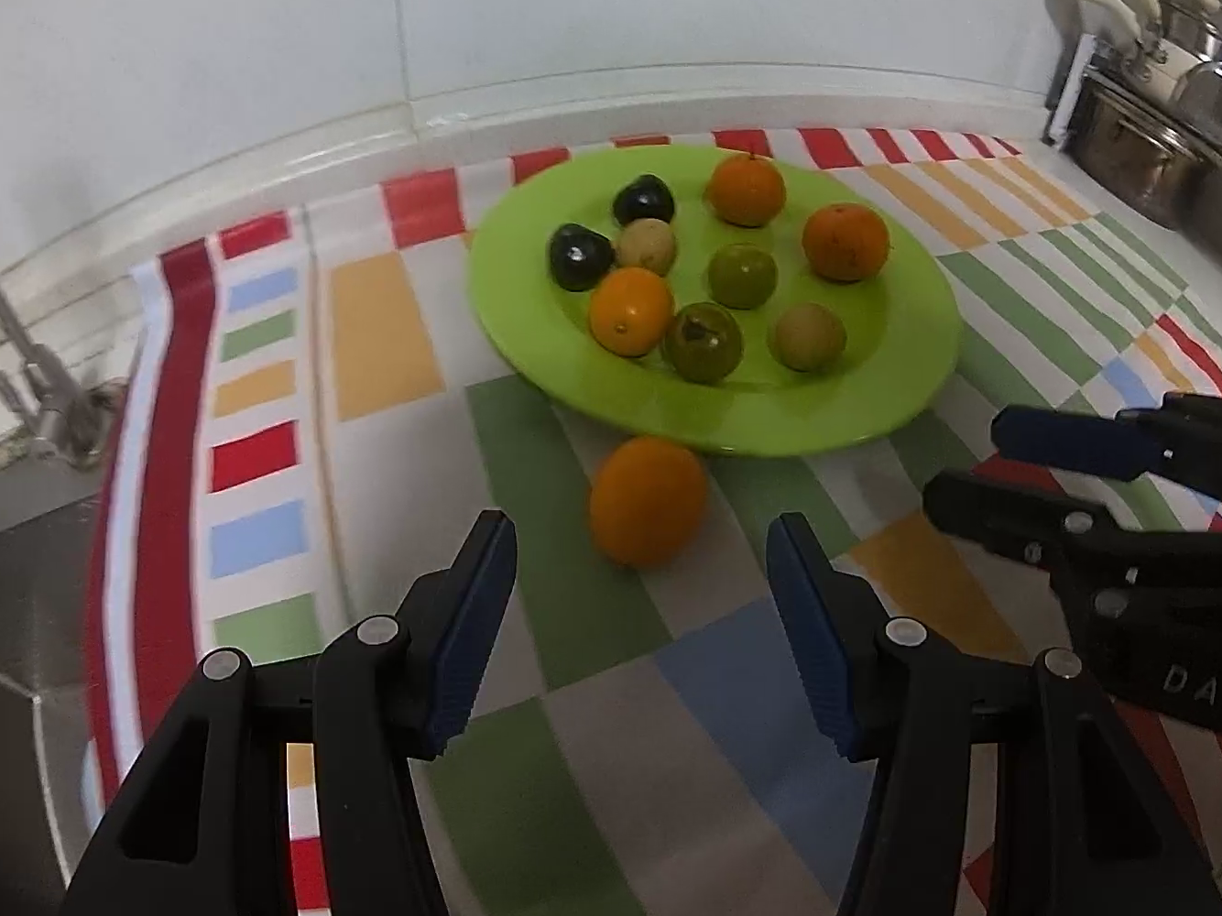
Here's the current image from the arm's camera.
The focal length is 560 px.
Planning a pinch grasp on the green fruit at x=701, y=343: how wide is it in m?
approx. 0.027 meters
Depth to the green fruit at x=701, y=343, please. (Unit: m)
approx. 0.188 meters
